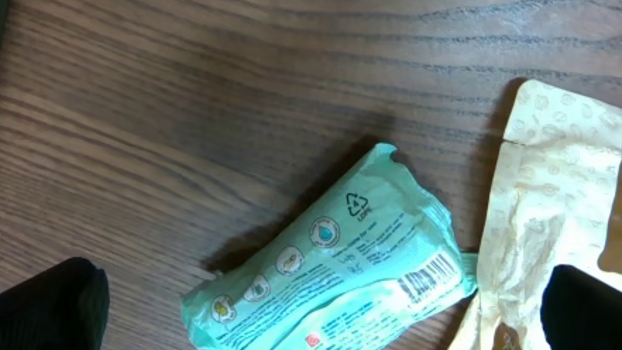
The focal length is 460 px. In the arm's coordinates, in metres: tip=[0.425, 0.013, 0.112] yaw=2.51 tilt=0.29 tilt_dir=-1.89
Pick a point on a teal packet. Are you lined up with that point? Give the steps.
Teal packet: at (330, 278)
Where the gripper would land: (340, 151)
Gap right in the picture: about -0.002 m
Gap up in the picture: about -0.050 m
Picture right, in the arm's axes = (cos(yaw), sin(yaw)) = (cos(2.51), sin(2.51)) = (-0.807, 0.590)
Picture up, in the arm's axes = (-sin(yaw), cos(yaw)) = (-0.590, -0.807)
Move = gap right * picture right + gap up * picture up = -0.002 * (-0.807, 0.590) + (-0.050) * (-0.590, -0.807) = (0.031, 0.039) m
Goal = tip + move = (0.425, 0.013) + (0.031, 0.039) = (0.456, 0.052) m
Distance to move = sqrt(0.031^2 + 0.039^2) = 0.050 m
Lined up (within 0.02 m)? 0.050 >= 0.02, so no
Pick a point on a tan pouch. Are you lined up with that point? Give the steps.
Tan pouch: at (586, 194)
Where the gripper would land: (340, 151)
Gap right in the picture: about 0.095 m
Gap up in the picture: about -0.006 m
Picture right, in the arm's axes = (cos(yaw), sin(yaw)) = (cos(2.51), sin(2.51)) = (-0.807, 0.590)
Picture up, in the arm's axes = (-sin(yaw), cos(yaw)) = (-0.590, -0.807)
Move = gap right * picture right + gap up * picture up = 0.095 * (-0.807, 0.590) + (-0.006) * (-0.590, -0.807) = (-0.073, 0.061) m
Goal = tip + move = (0.425, 0.013) + (-0.073, 0.061) = (0.352, 0.074) m
Distance to move = sqrt((-0.073)^2 + 0.061^2) = 0.095 m
Lined up (within 0.02 m)? 0.095 >= 0.02, so no
